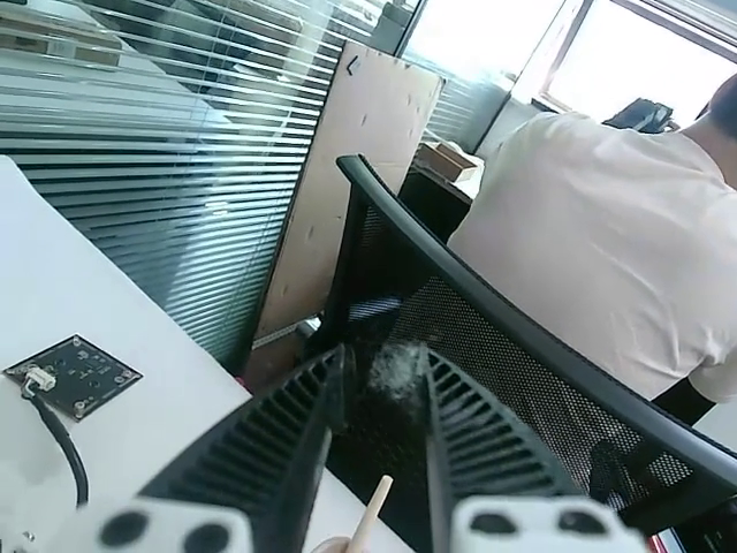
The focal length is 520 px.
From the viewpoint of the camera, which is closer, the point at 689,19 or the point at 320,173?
the point at 320,173

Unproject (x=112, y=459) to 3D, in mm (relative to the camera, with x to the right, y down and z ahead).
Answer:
(-183, 139, 384)

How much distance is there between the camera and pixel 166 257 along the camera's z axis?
0.902m

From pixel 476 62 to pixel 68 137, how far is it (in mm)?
886

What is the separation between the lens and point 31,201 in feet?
1.817

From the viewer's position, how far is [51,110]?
0.646m

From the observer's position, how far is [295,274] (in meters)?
0.929

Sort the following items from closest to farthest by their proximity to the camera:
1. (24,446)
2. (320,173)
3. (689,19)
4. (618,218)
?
(24,446), (618,218), (320,173), (689,19)

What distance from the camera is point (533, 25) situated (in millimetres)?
1285

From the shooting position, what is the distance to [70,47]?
0.622 meters

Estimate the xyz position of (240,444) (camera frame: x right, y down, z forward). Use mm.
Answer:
(-22, 31, 94)

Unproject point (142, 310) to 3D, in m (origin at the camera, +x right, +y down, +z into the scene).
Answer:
(-0.214, 0.040, 0.509)

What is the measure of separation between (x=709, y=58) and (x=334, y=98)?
118.3cm

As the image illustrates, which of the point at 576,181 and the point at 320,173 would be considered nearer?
the point at 576,181

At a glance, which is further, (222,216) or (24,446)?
(222,216)

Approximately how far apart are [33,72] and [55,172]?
128mm

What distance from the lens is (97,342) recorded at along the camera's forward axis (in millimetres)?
453

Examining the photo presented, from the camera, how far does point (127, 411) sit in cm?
42.1

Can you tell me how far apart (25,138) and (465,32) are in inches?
33.90

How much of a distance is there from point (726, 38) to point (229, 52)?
1296 mm

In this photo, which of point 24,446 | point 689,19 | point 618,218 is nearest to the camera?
point 24,446

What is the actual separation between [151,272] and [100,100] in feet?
1.018

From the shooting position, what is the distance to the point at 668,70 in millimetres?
1439
